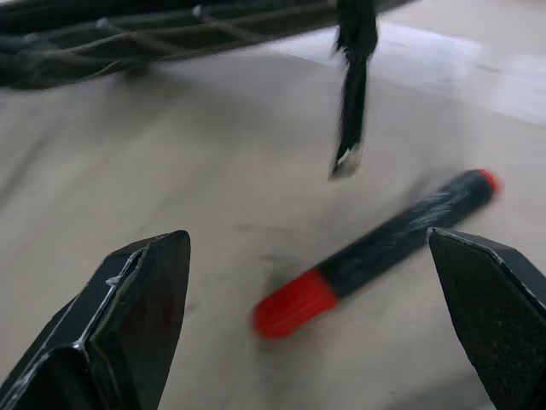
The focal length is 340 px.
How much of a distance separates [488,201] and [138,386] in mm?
149

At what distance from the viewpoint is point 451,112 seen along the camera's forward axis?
17.1cm

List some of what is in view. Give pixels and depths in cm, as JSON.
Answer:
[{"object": "marker", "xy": [375, 251], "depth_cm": 13.8}]

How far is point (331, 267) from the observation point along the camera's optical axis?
13.7 centimetres

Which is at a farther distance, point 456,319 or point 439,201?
point 439,201

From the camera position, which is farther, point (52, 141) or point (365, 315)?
point (52, 141)

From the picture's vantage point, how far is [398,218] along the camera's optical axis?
0.142 metres

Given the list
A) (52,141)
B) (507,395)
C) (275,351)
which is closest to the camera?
(507,395)

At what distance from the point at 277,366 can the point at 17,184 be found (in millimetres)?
185

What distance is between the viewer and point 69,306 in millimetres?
62

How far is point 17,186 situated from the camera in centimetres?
19.8

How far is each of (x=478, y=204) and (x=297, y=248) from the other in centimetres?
8.0

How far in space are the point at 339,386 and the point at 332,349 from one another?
0.49 inches

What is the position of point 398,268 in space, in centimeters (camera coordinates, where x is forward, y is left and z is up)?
(13.8, -5.4, -2.6)

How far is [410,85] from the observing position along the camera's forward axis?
0.183 m

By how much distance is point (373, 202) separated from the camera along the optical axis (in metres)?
0.153

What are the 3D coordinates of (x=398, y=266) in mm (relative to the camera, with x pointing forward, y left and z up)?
(138, -54, -25)

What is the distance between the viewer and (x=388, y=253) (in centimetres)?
13.7
